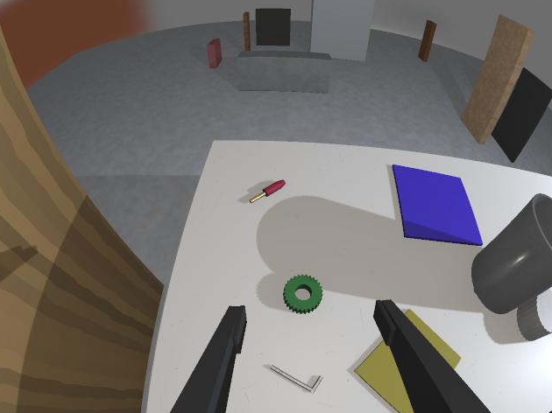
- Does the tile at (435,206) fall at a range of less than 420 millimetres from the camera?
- yes
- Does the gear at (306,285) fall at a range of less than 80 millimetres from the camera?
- no
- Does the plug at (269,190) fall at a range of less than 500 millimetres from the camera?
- yes
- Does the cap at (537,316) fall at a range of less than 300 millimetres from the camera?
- yes
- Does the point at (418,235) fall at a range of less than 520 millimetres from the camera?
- yes
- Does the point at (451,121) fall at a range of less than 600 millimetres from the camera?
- no
